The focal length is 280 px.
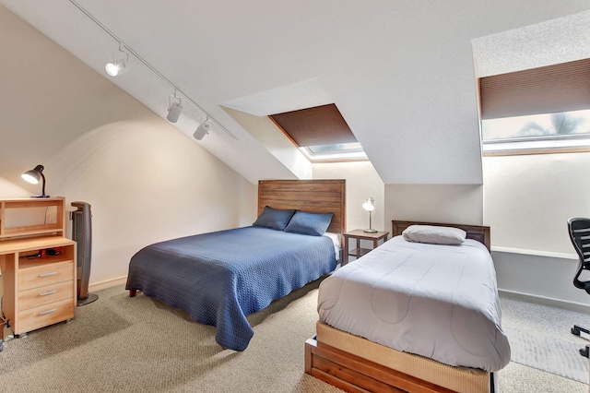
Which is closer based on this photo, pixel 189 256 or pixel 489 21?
pixel 489 21

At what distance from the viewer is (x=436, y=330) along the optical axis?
4.61 ft

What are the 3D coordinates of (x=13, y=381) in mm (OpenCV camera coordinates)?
(-1729, 1135, 1710)

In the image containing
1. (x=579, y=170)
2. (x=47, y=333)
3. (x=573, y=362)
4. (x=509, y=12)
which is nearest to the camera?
(x=509, y=12)

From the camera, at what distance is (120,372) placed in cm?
181

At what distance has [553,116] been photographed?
2703mm

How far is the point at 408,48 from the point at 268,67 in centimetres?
110

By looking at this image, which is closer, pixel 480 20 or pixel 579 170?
pixel 480 20

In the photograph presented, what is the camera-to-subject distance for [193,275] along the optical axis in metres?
2.38

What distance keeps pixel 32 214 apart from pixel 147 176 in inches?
46.2

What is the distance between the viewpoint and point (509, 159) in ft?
10.2

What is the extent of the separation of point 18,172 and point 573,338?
508 centimetres

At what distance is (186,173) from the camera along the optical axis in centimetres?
406

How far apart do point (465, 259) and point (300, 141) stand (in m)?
2.66

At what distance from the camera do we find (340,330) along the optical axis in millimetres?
1710

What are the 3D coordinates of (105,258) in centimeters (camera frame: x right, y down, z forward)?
(-221, 73, 325)

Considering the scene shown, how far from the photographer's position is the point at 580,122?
2.65 meters

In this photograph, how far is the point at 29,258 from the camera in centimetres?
249

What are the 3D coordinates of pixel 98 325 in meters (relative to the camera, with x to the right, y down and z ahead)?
(-1.70, 1.11, 2.40)

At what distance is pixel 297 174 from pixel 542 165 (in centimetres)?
291

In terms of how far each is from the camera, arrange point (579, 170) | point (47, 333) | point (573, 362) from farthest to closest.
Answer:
point (579, 170), point (47, 333), point (573, 362)

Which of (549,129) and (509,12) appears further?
(549,129)

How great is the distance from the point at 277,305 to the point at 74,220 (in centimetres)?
225
